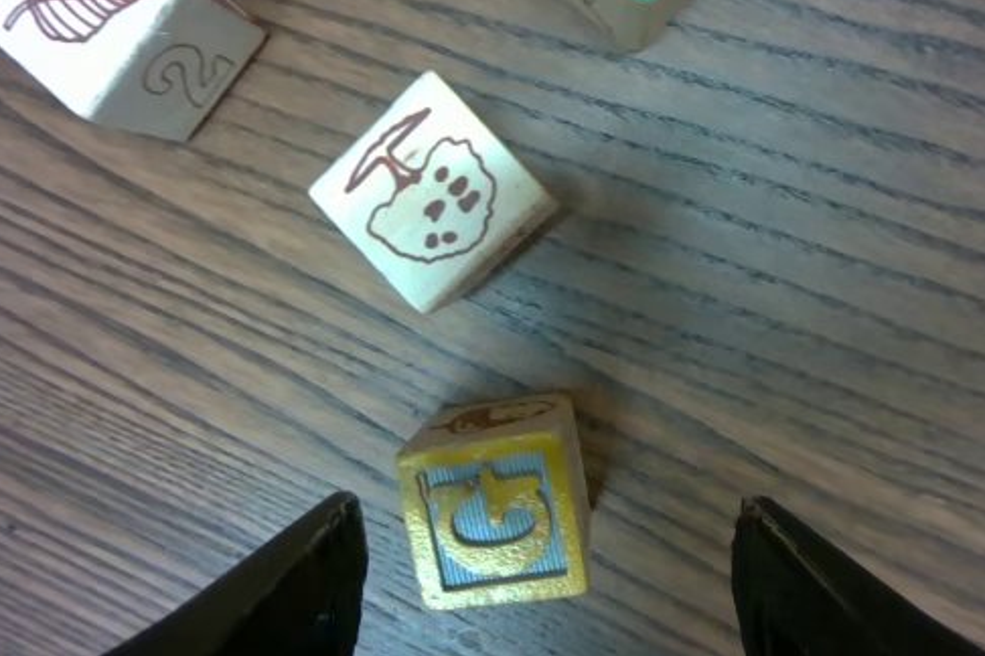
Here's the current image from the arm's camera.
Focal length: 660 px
Cropping away the lower part of the picture bit by bit, which of the tree-print block @ <432, 199> or the cube @ <94, 3> is the last to remain?
Answer: the cube
Shifting the cube @ <94, 3> which way, right or left in the camera view, would widen the horizontal gap between it and the tree-print block @ <432, 199>?
Answer: left
With x increasing to the right across the image, is the x-coordinate of the cube @ <94, 3> greater than that of the tree-print block @ <432, 199>?
Answer: no
